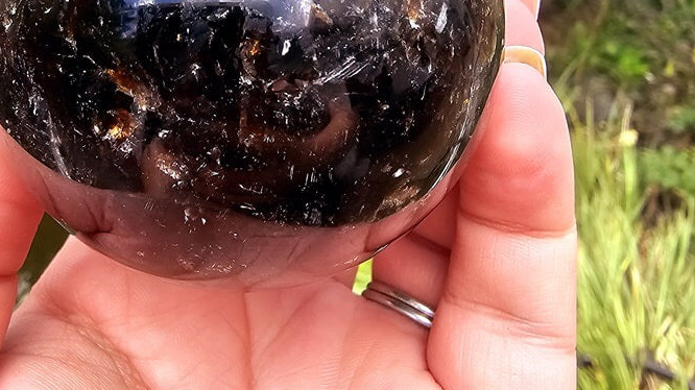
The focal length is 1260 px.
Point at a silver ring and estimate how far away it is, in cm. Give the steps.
Position in the image: (399, 302)
Opposite edges: (366, 286), (432, 319)
Apparent span = √((432 - 366)² + (319 - 286)²) = 74 px
Physical span ≈ 1.2 cm
Depth = focal length × physical span / apparent span = 1260 × 1.2 / 74 = 20.4 cm
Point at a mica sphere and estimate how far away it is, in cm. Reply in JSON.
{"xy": [237, 30], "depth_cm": 14.0}
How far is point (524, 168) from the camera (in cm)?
17.3
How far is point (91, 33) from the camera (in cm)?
14.3
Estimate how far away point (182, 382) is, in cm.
18.3
